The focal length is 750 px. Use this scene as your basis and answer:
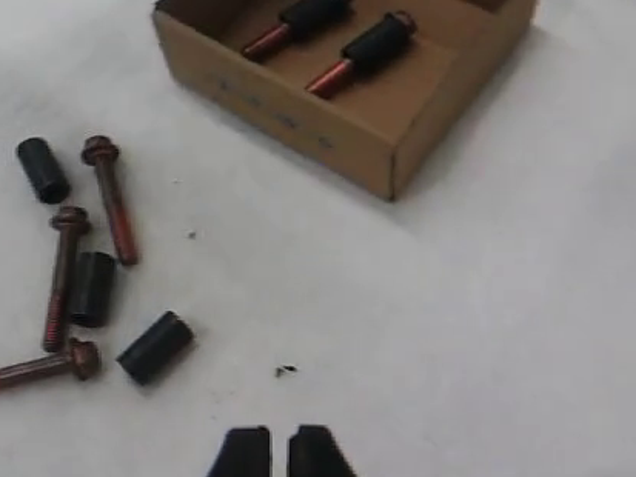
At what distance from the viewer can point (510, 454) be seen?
322mm

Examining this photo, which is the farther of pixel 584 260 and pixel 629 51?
pixel 629 51

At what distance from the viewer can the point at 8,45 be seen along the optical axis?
1.430 ft

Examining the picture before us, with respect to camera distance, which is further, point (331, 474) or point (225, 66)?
point (225, 66)

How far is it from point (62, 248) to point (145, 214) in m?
0.045

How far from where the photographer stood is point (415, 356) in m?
0.343

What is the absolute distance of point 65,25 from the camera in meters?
0.441

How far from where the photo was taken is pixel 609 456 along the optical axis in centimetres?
32.2

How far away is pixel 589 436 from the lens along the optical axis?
0.325 m

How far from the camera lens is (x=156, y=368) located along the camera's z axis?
1.097 feet

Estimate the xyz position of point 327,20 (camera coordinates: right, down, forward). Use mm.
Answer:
(5, -124, 432)

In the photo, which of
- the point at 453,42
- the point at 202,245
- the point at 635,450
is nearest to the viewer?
the point at 635,450

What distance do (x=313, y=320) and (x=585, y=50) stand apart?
8.41 inches

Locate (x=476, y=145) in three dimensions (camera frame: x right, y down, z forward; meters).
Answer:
(0.082, -0.048, 0.395)

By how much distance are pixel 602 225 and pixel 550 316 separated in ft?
0.182

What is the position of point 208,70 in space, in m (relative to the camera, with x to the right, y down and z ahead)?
(-0.057, -0.088, 0.390)

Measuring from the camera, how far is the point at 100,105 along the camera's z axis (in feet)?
1.358

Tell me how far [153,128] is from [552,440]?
0.252 m

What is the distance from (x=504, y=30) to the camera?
1.299 feet

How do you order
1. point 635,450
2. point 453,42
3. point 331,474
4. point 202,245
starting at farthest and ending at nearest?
point 453,42, point 202,245, point 635,450, point 331,474

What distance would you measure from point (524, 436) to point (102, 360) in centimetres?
19.2

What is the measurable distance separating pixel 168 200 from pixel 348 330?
0.380 feet

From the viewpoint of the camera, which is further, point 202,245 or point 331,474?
point 202,245
